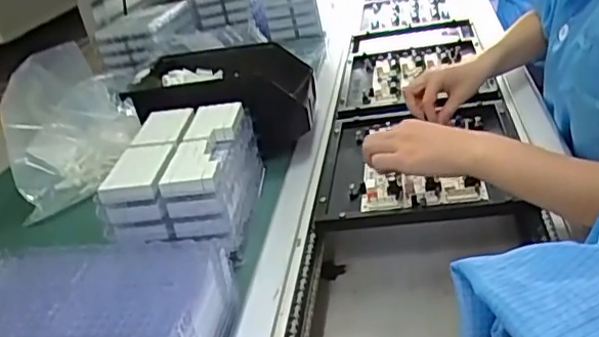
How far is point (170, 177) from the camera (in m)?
0.64
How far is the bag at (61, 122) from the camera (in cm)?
77.8
